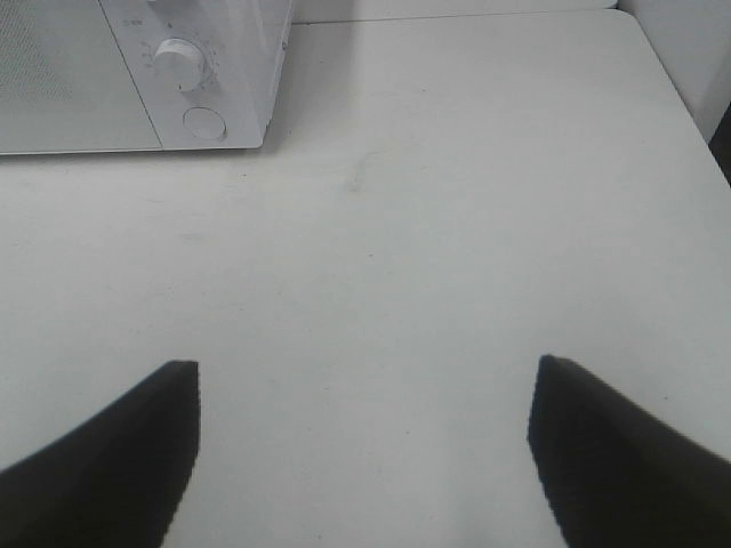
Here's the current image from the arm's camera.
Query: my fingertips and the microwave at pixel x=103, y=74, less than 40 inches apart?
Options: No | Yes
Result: Yes
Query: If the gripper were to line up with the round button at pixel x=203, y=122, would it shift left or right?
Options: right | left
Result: left
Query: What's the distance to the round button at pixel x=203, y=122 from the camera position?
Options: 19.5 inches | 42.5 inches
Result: 19.5 inches
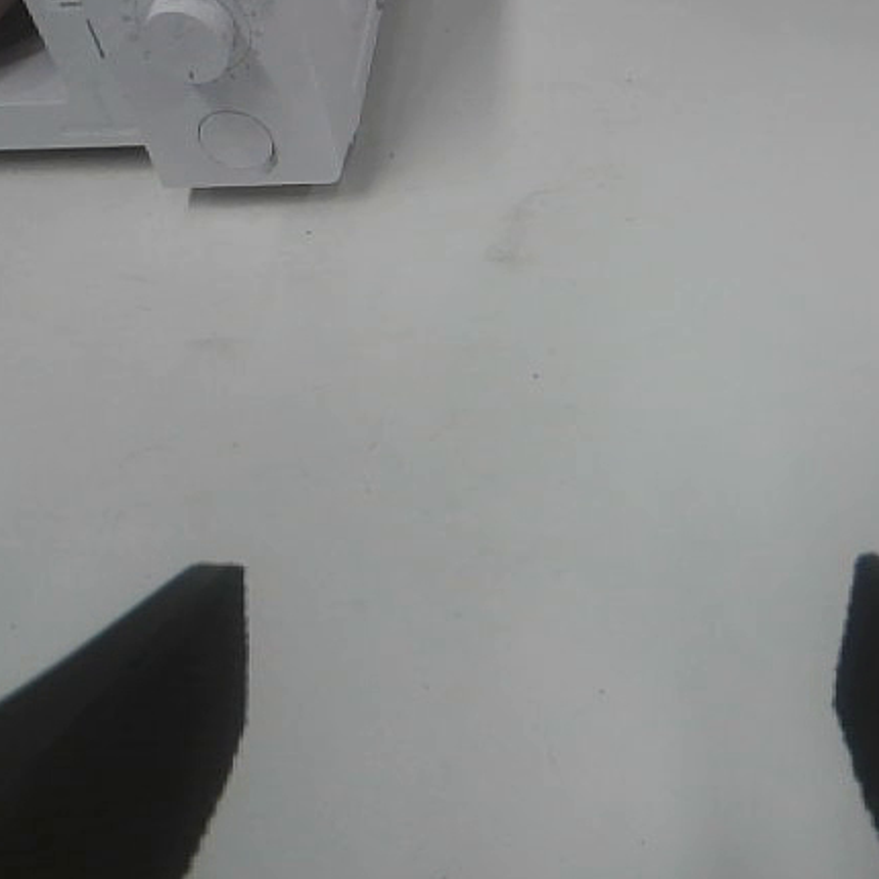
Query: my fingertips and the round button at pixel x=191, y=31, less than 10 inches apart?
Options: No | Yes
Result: No
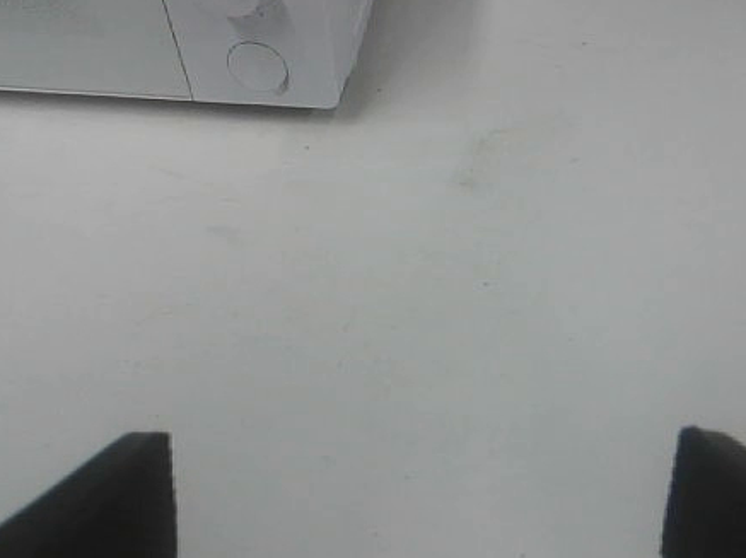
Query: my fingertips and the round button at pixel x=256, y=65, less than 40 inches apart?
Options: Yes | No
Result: Yes
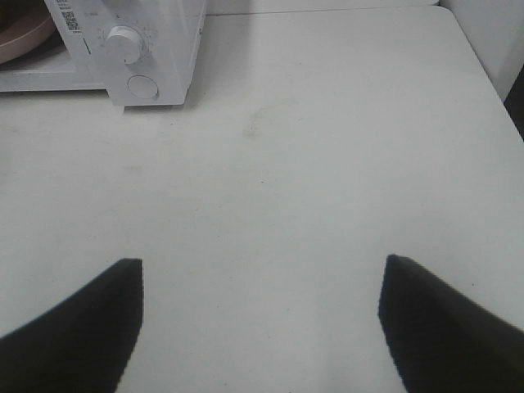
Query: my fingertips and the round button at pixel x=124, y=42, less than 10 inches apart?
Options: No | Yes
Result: No
